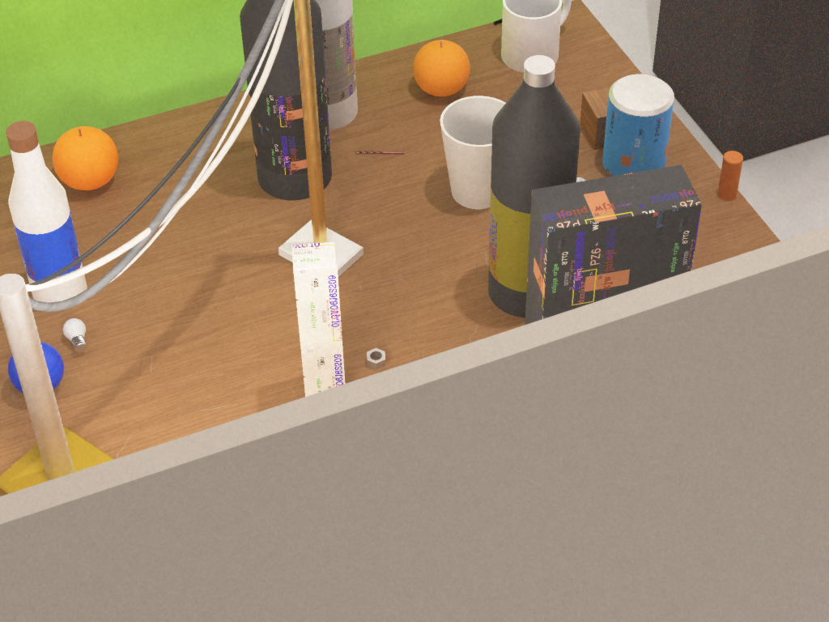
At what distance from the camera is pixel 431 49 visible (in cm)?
201.5

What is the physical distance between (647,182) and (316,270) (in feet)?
1.088

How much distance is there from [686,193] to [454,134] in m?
0.384

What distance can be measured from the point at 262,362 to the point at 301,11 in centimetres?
37.8

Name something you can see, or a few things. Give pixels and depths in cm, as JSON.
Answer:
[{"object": "nut", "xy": [376, 355], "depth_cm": 175.5}, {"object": "cup", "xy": [466, 158], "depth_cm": 184.5}]

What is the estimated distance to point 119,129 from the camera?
2.019 meters

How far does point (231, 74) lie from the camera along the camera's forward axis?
7.078 ft

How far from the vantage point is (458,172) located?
6.143 feet

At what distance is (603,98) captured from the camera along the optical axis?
1969 mm

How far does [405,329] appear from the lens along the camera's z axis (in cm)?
178.6

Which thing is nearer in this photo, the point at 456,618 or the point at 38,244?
the point at 456,618

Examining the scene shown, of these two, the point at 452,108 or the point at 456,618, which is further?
the point at 452,108

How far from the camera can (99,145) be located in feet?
6.243

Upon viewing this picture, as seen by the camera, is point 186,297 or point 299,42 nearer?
point 299,42

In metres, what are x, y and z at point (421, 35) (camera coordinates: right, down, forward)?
(0.009, -0.373, 2.241)

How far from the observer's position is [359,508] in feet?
3.620

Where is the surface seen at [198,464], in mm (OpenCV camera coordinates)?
(-131, 93, 1005)

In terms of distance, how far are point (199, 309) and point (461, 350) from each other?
31.38 inches
